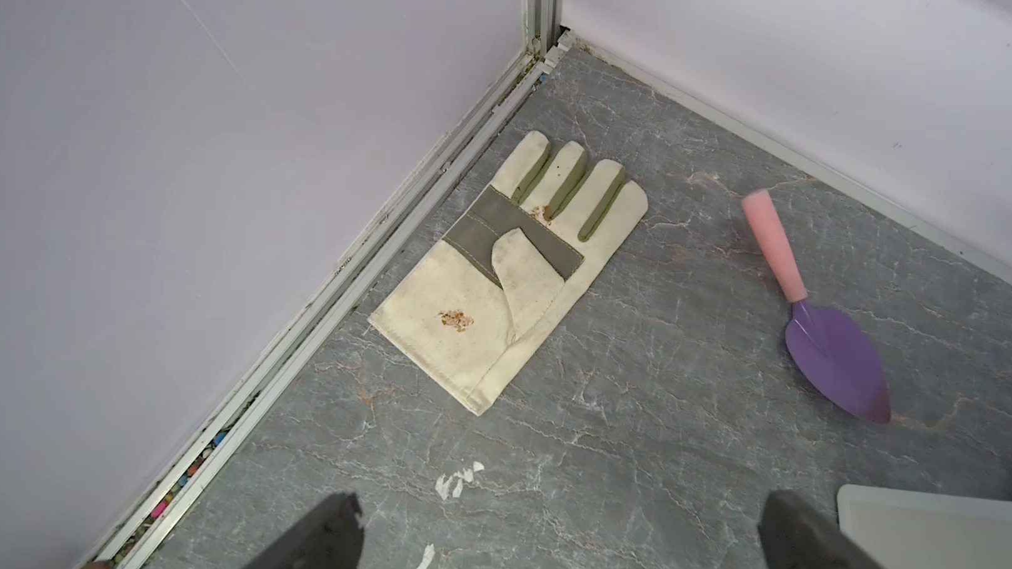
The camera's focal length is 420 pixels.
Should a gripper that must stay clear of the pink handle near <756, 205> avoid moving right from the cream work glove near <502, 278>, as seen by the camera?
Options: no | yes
yes
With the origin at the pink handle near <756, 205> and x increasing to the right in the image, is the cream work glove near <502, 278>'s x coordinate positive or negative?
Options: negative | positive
negative
